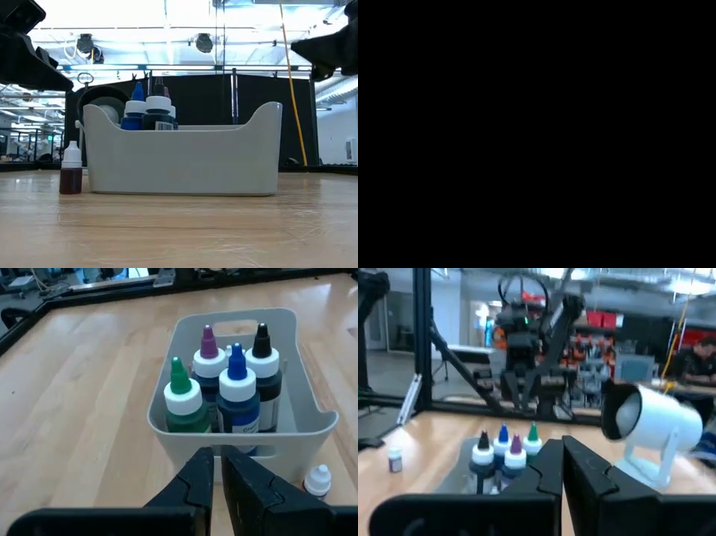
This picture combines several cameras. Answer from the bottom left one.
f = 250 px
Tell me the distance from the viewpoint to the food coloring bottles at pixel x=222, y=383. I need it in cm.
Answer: about 18.0cm
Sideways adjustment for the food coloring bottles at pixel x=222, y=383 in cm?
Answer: 1.2cm to the right
